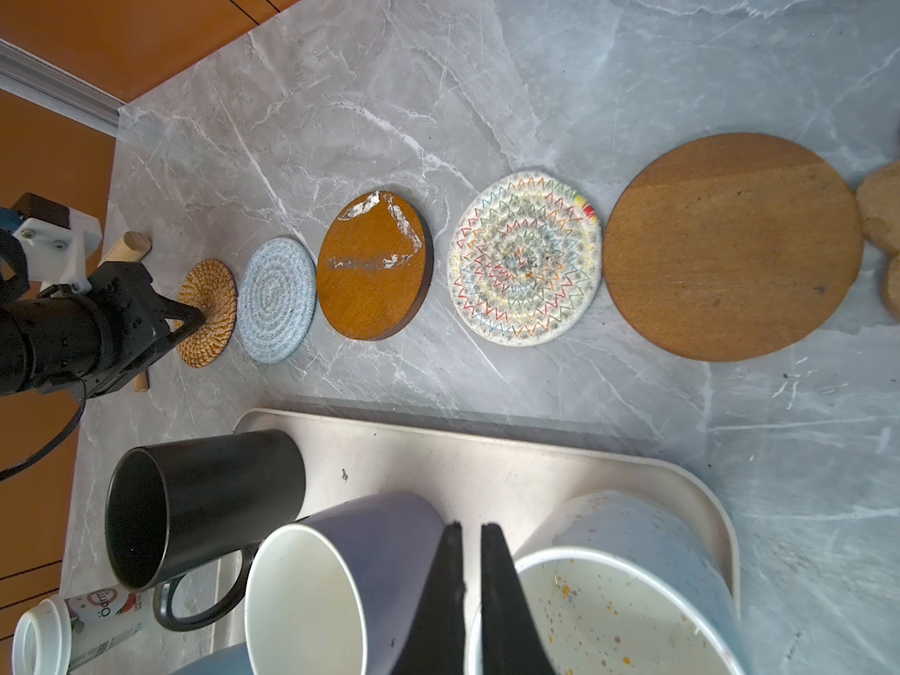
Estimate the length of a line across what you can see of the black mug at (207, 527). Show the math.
Real size ≈ 12.9 cm
Edges: (196, 439), (219, 617)
Size in the image = sqrt((219 - 196)^2 + (617 - 439)^2) = 179 px
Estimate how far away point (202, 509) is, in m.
0.24
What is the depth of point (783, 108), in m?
0.19
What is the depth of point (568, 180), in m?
0.24
